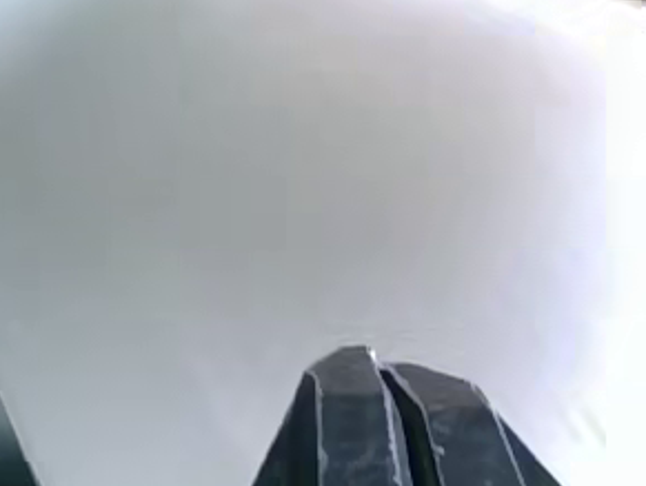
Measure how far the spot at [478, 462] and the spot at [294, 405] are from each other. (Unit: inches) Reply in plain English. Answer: Close to 0.7 in.
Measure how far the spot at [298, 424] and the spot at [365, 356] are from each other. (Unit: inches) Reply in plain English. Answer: Close to 0.5 in.
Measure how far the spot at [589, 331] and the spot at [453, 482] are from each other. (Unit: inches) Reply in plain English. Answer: Close to 3.8 in.
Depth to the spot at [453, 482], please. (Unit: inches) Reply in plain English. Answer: It's roughly 2.6 in from the lens.
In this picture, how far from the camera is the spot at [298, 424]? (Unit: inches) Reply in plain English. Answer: Its depth is about 2.9 in.
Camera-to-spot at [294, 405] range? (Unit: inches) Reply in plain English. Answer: 3.1 in from the camera.
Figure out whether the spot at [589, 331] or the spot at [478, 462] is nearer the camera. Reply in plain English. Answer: I'd say the spot at [478, 462].
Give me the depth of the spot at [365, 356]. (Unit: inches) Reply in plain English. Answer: Estimated at 3.3 in.
